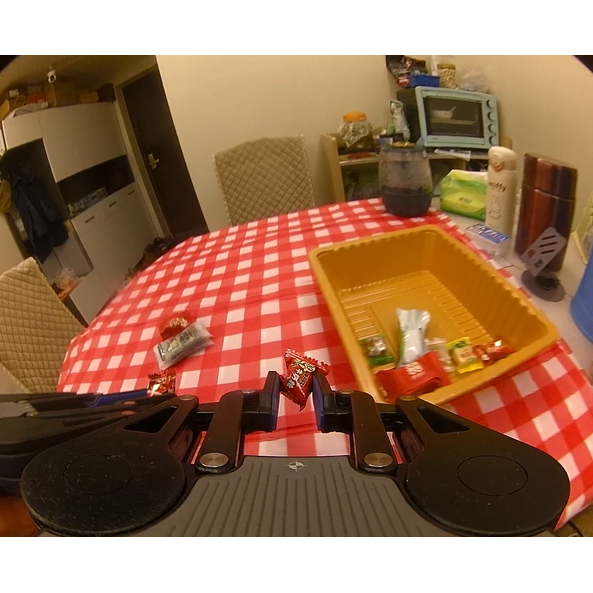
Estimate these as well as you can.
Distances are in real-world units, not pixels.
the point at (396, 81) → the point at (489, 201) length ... 44.4 inches
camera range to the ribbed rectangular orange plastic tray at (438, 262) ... 15.0 inches
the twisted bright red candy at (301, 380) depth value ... 5.3 inches
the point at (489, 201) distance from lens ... 17.4 inches
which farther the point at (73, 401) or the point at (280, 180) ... the point at (280, 180)
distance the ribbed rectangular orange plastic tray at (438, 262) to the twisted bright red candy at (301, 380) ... 13.3 inches
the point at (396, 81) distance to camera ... 42.0 inches
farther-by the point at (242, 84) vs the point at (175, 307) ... 24.8 inches
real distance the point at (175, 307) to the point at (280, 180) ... 36.3 inches
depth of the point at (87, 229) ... 72.6 inches
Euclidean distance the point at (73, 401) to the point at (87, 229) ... 96.2 inches
